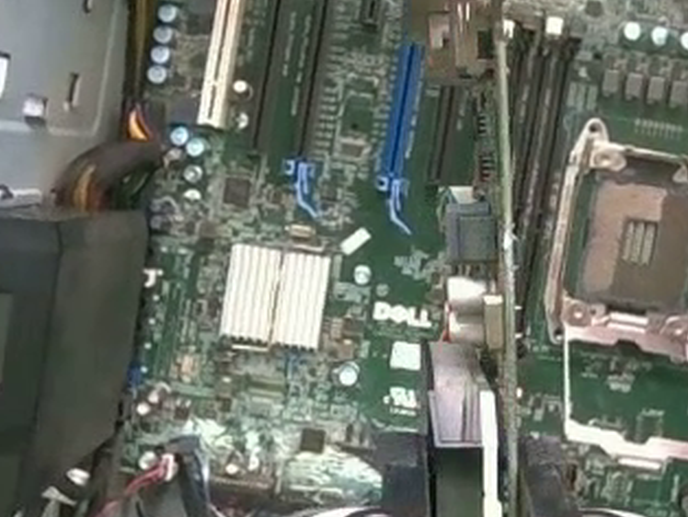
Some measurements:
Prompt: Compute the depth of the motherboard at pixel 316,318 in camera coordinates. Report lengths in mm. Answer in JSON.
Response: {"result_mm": 386}

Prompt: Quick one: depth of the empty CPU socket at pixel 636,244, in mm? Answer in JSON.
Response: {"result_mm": 380}

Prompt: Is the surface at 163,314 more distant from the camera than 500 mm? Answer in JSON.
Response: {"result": false}

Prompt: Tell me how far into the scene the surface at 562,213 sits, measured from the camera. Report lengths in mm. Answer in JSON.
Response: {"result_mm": 381}

